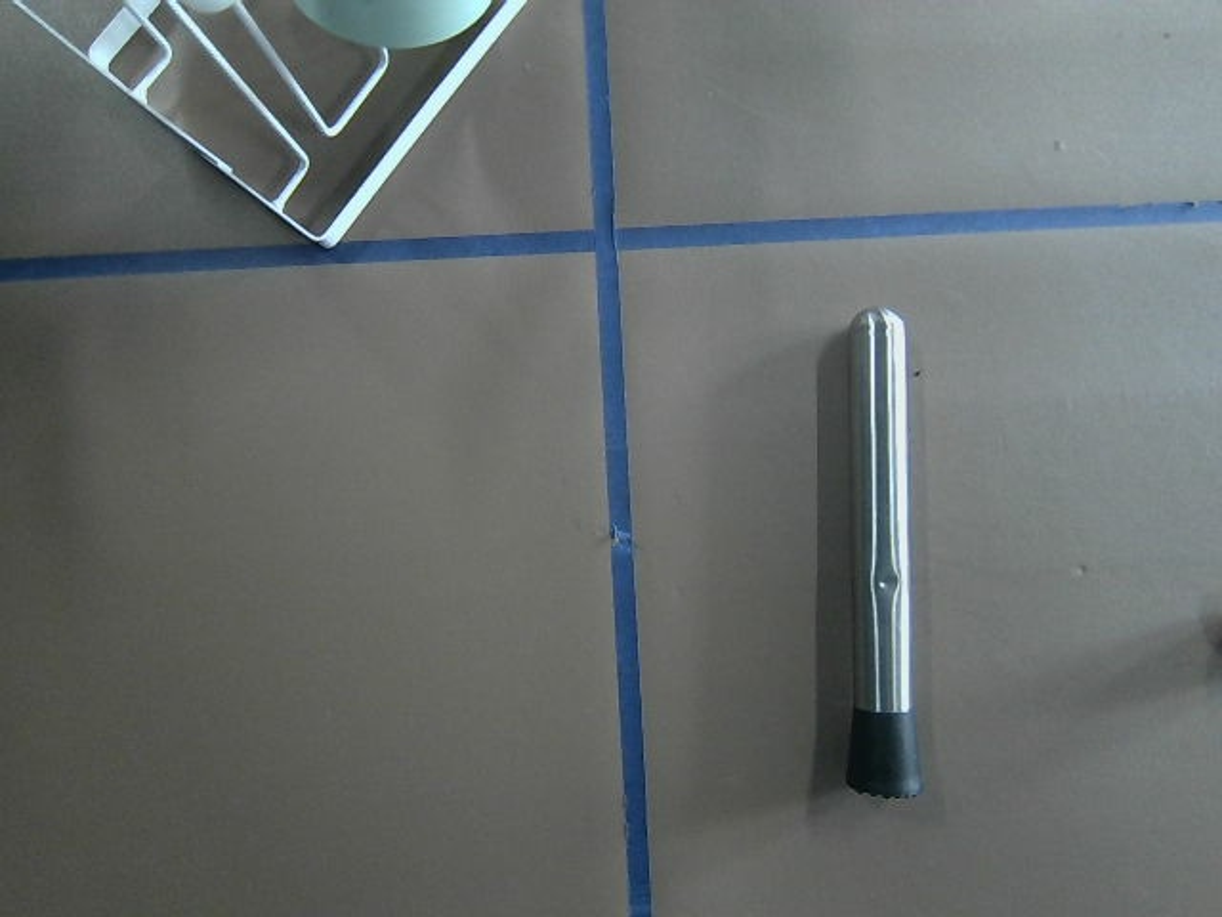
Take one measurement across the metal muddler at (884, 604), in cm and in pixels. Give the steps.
Actual span ≈ 20.6 cm
Opposite edges: (884, 310), (884, 795)
Apparent span = 795 − 310 = 485 px
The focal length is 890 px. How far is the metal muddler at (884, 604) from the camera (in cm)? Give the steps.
Depth = focal length × actual span / apparent span = 890 × 20.6 / 485 = 37.8 cm
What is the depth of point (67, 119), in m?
0.39
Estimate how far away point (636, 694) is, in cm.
39.6
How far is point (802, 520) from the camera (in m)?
0.40
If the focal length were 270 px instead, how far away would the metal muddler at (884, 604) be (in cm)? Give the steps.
Depth = focal length × actual span / apparent span = 270 × 20.6 / 485 = 11.5 cm
